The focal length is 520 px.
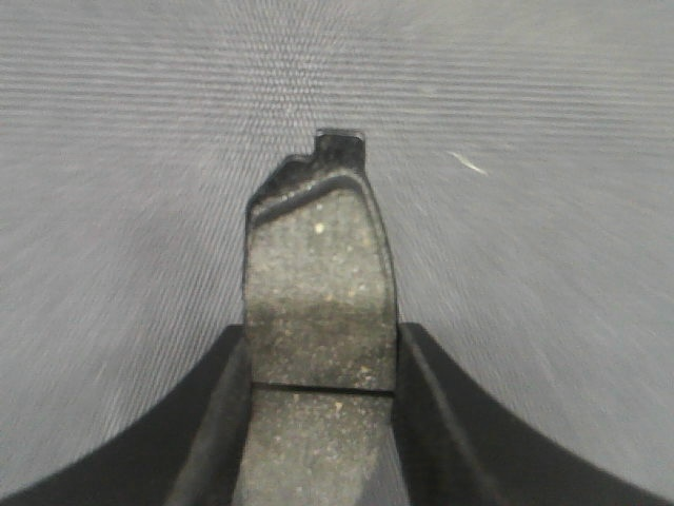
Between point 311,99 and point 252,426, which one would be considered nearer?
point 252,426

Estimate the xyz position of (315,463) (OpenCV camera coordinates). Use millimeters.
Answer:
(-2, 53, 120)

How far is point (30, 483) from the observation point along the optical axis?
0.152 meters

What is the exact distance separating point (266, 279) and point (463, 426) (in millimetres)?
55

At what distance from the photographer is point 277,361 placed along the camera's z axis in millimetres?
116

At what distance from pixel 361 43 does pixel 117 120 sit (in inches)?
3.03

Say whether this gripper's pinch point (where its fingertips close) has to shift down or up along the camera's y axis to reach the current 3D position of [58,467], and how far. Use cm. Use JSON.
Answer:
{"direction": "down", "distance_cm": 3.9}

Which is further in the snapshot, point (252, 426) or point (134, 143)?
point (134, 143)

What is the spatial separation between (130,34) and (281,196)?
78 mm

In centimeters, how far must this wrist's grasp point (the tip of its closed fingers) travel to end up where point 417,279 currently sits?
5.2

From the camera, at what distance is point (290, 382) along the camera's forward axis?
11.7 centimetres

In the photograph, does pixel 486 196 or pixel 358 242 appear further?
pixel 486 196

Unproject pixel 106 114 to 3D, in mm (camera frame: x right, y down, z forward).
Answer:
(-64, -34, 155)

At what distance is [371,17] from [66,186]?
0.343ft

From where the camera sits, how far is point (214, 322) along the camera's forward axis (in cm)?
15.6

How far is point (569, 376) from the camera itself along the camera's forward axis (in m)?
0.166

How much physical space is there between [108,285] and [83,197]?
2.7 cm

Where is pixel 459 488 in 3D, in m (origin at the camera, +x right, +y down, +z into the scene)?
(0.020, 0.038, 0.076)

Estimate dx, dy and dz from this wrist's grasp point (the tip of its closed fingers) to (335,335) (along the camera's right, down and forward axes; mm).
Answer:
(2, -7, -4)

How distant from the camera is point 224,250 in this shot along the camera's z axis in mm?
157

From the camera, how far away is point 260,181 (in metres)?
0.157

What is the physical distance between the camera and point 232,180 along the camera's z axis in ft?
0.514

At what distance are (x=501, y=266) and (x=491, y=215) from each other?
0.053 feet

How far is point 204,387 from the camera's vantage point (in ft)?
0.289

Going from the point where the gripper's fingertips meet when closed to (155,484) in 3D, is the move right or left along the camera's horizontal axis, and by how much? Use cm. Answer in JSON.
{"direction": "left", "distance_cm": 2.0}
